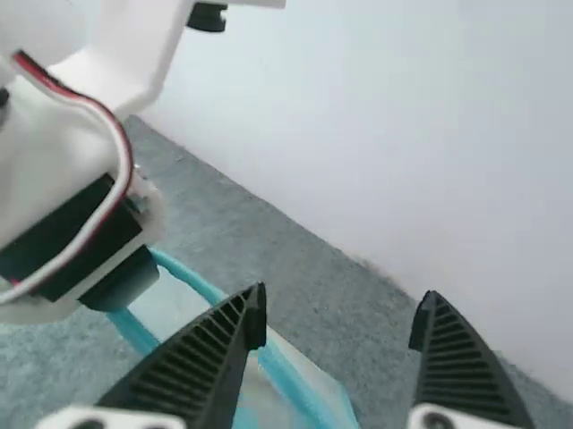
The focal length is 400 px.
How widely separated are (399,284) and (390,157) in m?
0.146

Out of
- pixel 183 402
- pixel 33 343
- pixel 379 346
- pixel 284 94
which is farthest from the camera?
pixel 284 94

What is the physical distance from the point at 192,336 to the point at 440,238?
0.370 meters

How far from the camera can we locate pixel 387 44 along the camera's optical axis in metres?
0.373

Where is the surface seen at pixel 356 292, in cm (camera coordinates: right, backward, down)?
(6.3, -41.1, 7.9)

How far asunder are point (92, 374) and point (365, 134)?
1.053ft

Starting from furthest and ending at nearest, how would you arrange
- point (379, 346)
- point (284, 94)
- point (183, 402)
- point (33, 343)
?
1. point (284, 94)
2. point (379, 346)
3. point (33, 343)
4. point (183, 402)

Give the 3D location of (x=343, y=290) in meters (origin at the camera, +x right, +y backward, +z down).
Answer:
(0.049, -0.409, 0.076)

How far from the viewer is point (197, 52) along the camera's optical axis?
49.8cm

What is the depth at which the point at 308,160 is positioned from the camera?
46.9 cm

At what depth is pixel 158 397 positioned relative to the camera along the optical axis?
80 millimetres

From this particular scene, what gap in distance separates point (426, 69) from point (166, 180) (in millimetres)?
302

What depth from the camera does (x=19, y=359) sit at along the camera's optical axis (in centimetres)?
27.4

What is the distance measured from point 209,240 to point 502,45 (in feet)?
1.031

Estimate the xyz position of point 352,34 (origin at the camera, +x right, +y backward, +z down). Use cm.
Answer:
(5.5, -38.7, -17.3)

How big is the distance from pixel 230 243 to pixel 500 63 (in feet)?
0.964

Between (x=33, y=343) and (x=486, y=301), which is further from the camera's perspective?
(x=486, y=301)

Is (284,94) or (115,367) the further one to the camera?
(284,94)

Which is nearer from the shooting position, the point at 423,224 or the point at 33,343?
the point at 33,343

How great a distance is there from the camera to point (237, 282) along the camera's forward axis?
37.9 cm

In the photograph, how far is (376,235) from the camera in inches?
17.93

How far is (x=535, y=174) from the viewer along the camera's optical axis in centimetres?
35.1

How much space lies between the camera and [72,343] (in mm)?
294
